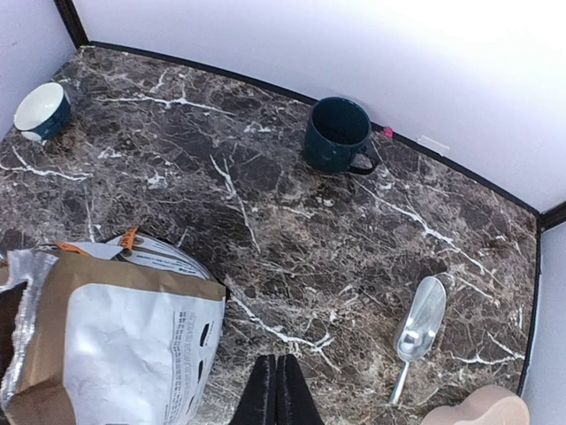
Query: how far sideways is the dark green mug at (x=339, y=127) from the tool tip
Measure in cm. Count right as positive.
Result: 9.8
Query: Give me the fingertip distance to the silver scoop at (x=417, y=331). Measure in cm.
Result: 32.6
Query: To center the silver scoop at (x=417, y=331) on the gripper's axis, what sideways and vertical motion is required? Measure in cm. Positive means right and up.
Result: (18.4, -19.8)
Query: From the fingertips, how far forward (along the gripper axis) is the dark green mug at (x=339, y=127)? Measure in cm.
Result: 40.5
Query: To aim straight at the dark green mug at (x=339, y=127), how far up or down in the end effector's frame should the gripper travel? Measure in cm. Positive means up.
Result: 1.1
